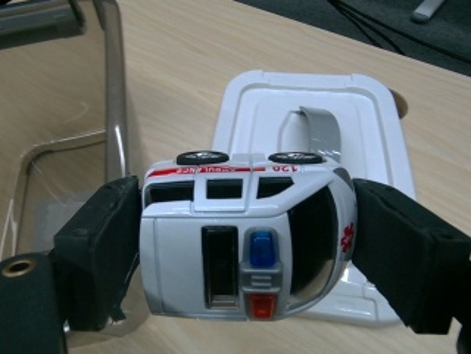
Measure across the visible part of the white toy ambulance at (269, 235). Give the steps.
True size ≈ 5.6 cm
Edge pixels: (140, 234), (353, 237)
Apparent size = √((353 − 140)² + (237 − 234)²) = 213 px
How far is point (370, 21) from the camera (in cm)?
141.8
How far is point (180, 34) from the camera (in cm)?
41.2
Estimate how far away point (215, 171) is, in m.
0.084
